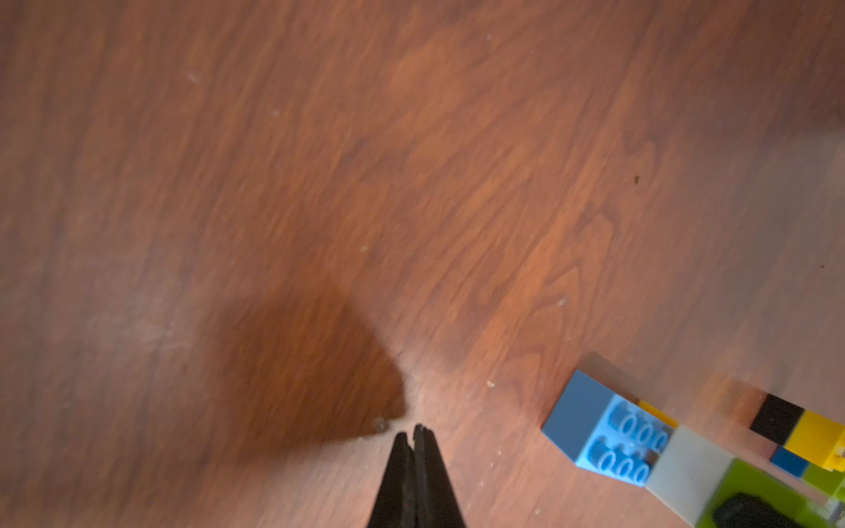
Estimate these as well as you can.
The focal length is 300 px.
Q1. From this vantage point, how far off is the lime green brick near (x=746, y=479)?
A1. about 112 millimetres

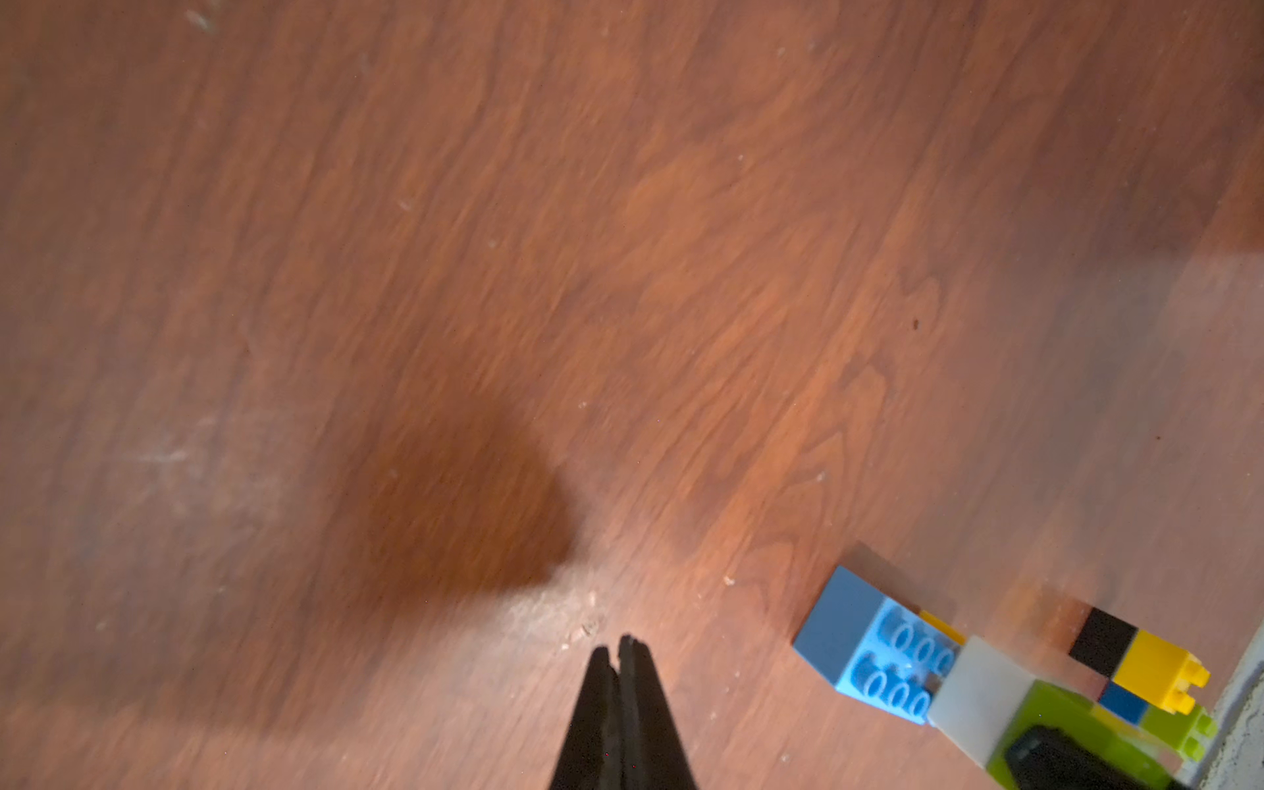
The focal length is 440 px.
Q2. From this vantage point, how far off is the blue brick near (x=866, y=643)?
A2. about 136 millimetres

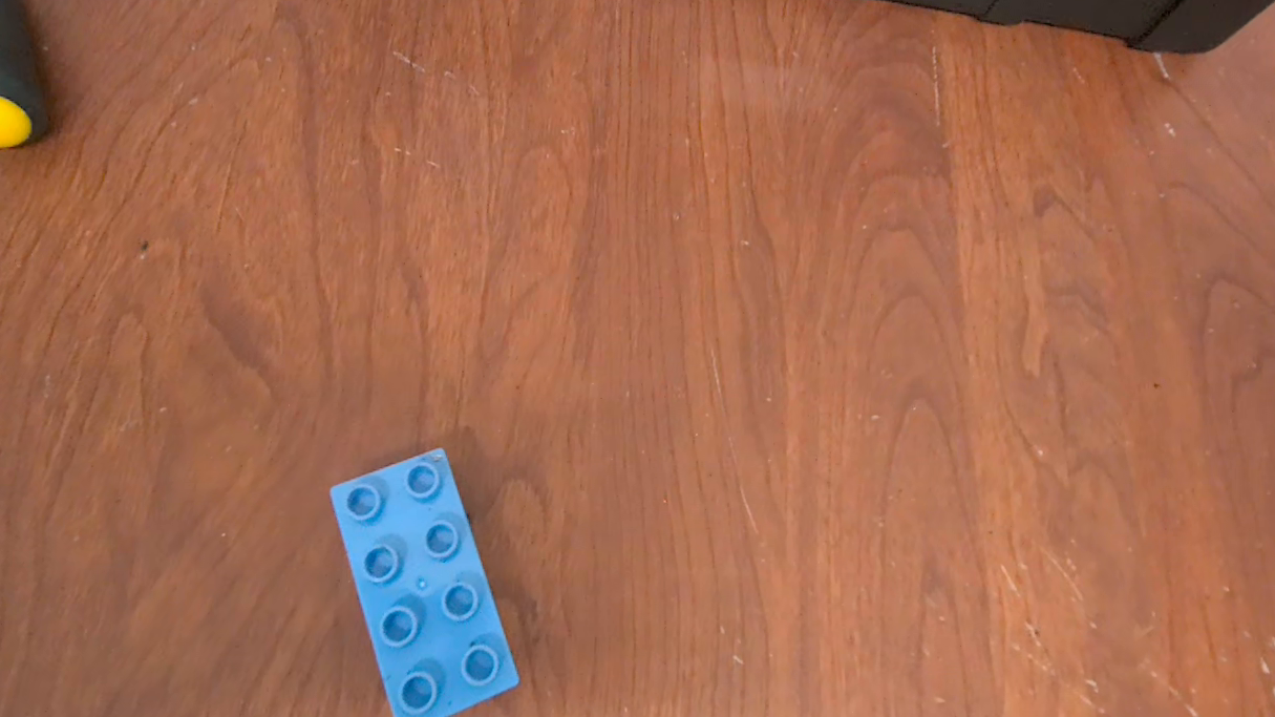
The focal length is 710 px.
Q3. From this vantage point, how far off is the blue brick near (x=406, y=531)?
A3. about 186 millimetres

